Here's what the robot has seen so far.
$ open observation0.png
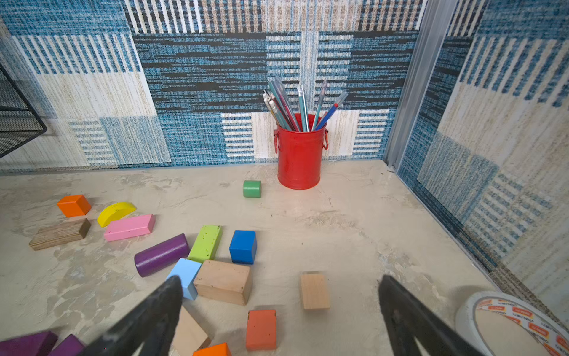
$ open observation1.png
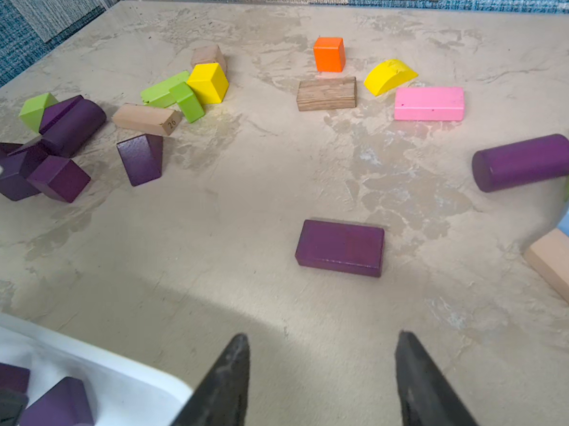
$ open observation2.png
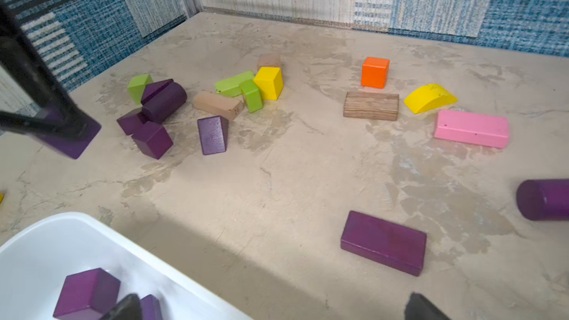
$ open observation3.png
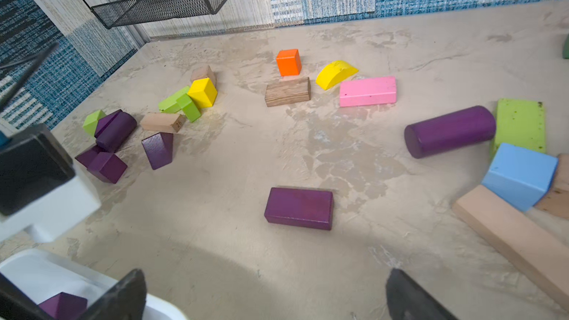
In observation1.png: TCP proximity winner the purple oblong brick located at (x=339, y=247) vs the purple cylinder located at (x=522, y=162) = the purple oblong brick
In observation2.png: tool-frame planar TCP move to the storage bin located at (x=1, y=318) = 0.208 meters to the left, then 0.101 meters down
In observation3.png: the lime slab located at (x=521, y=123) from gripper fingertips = 0.246 meters
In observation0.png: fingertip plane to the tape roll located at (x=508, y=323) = 0.067 meters
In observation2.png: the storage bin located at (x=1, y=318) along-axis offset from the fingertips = 0.067 meters
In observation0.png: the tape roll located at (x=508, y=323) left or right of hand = right
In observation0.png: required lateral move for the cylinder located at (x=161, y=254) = left
